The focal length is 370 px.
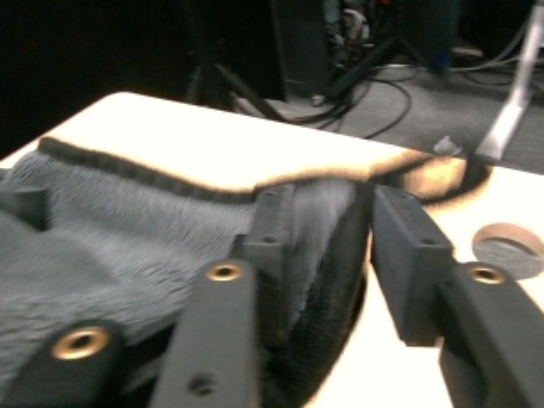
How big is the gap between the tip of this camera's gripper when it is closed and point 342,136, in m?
0.274

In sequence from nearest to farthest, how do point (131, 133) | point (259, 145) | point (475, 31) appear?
point (259, 145) < point (131, 133) < point (475, 31)

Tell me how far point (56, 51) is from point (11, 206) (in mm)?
1153

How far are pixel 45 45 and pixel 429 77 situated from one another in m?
1.438

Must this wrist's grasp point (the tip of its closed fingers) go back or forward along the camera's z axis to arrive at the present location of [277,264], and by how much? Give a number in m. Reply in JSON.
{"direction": "back", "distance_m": 0.039}

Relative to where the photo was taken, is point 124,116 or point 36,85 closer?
point 124,116

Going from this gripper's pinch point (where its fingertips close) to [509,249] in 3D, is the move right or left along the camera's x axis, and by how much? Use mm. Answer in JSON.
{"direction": "right", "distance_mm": 143}

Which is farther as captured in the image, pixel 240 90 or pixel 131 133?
pixel 240 90

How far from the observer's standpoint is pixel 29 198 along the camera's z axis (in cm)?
17.2

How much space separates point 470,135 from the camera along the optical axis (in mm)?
1262

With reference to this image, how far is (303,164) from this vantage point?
1.153ft

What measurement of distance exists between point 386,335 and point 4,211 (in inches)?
8.09

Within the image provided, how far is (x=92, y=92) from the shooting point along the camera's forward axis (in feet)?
4.011

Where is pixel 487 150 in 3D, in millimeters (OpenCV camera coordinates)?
(701, -175, 1144)

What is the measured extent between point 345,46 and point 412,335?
1.636m

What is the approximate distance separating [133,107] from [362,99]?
1.251m

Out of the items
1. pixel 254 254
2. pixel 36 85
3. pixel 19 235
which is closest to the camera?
pixel 254 254

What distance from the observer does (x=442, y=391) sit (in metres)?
0.188

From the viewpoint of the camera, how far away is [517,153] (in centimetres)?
114.3

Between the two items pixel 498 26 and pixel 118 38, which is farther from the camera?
pixel 498 26

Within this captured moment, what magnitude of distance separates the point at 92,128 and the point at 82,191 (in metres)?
0.359

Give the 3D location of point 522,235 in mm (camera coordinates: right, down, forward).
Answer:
(175, 22, 243)

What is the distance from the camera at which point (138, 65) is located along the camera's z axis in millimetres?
1320

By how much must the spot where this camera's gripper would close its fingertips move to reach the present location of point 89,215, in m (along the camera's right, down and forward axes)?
(-0.103, -0.001, 0.068)

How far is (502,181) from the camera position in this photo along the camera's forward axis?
0.281 m

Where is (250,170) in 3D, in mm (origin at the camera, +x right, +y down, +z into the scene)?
(-20, -32, 362)

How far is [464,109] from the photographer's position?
137.0 centimetres
